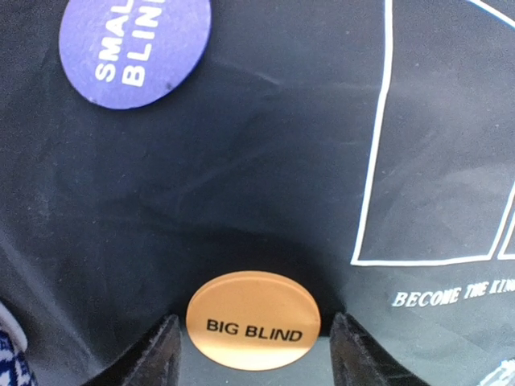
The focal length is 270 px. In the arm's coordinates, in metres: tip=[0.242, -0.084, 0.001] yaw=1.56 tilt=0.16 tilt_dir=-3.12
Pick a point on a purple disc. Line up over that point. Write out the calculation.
Purple disc: pixel (127, 51)
Going straight down, the gripper lands at: (256, 328)
Gap right in the picture ≈ -0.035 m
Gap up in the picture ≈ 0.095 m
Picture right, in the arm's axes = (cos(yaw), sin(yaw)) = (cos(1.56), sin(1.56)) = (0.011, 1.000)
Picture up, in the arm's axes = (-sin(yaw), cos(yaw)) = (-1.000, 0.011)
Move = gap right · picture right + gap up · picture up = -0.035 · (0.011, 1.000) + 0.095 · (-1.000, 0.011) = (-0.095, -0.034) m
Target = tip + move = (0.242, -0.084) + (-0.095, -0.034) = (0.147, -0.118) m
Distance to move = √((-0.095)² + (-0.034)²) = 0.101 m
Lined up already (within 0.02 m)? 0.101 ≥ 0.02, so no
